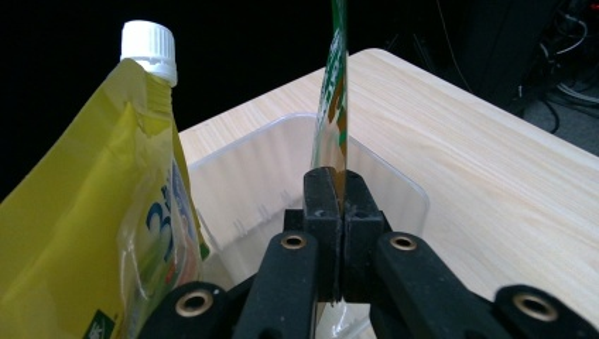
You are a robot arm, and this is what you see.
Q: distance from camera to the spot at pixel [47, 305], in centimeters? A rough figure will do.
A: 6 cm
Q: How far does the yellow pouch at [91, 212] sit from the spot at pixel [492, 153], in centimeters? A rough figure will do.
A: 35 cm
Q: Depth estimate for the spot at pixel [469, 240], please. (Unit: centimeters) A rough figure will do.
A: 25 cm
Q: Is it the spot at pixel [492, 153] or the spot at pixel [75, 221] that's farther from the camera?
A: the spot at pixel [492, 153]
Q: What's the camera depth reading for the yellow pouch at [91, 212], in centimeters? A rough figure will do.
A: 7 cm
